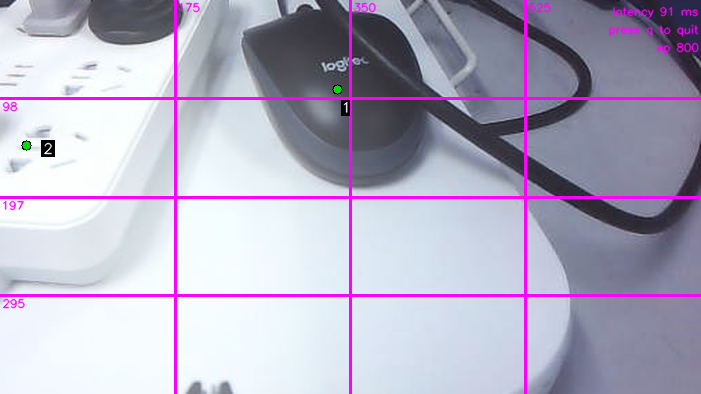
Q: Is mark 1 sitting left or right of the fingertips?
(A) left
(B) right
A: B
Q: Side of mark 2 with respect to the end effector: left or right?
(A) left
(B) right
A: A
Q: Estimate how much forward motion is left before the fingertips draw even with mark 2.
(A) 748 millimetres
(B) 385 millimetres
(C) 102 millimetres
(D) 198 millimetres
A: C
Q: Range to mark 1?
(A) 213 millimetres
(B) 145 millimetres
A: A
